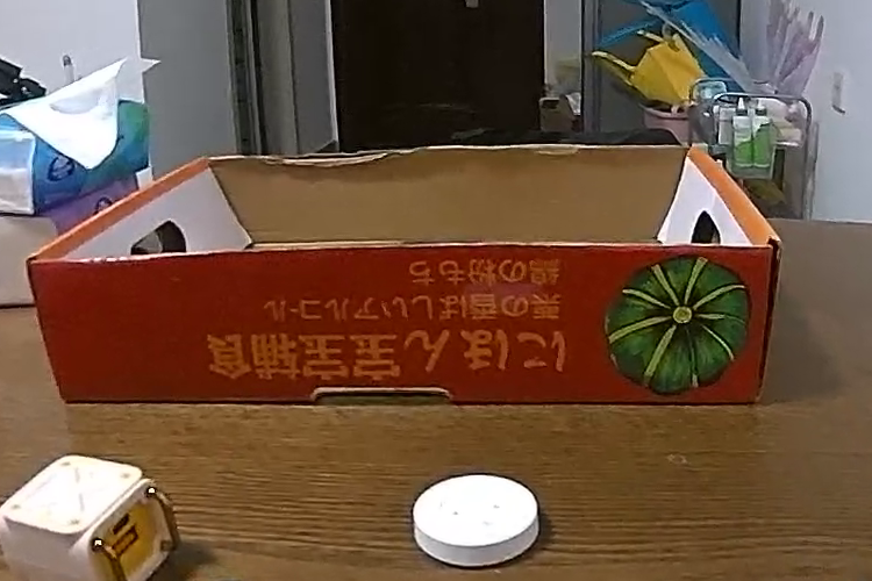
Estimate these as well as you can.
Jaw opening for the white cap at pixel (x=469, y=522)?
4.0 cm.

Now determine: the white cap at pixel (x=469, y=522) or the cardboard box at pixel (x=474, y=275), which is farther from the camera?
The cardboard box.

